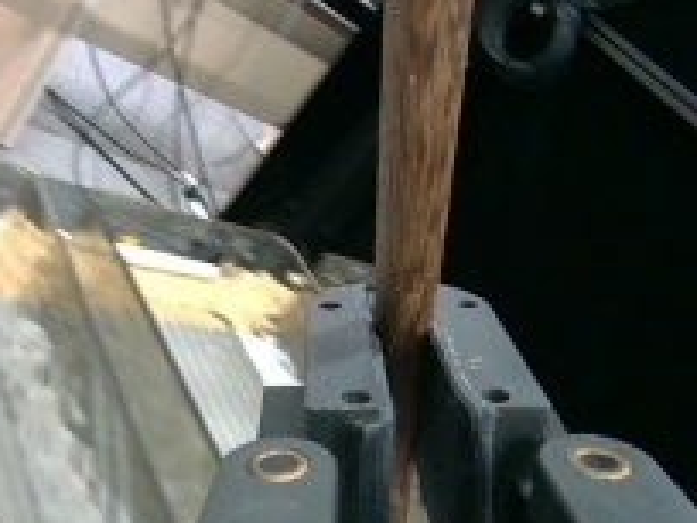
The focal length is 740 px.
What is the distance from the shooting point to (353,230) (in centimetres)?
156.6

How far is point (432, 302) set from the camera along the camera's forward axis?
0.094 m

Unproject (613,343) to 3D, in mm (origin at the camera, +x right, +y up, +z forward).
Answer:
(453, -142, 1275)

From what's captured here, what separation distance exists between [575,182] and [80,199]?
110.5 centimetres

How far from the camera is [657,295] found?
124.3 centimetres

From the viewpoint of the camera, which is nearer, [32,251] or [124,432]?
[124,432]

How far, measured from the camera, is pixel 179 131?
6.050ft

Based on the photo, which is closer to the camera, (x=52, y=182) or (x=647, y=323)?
(x=52, y=182)

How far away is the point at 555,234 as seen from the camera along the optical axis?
1352mm

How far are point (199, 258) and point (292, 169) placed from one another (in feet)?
3.626

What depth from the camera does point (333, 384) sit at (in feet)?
0.273

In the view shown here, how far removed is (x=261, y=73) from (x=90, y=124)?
434 millimetres

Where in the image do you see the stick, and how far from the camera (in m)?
(421, 107), 0.080 m

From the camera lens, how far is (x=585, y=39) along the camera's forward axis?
1.350 meters

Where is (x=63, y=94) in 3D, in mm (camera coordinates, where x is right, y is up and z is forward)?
(-670, 392, 1739)

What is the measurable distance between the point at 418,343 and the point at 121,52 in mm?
1668

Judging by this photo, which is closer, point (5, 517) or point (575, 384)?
point (5, 517)

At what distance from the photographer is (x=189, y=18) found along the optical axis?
64.26 inches
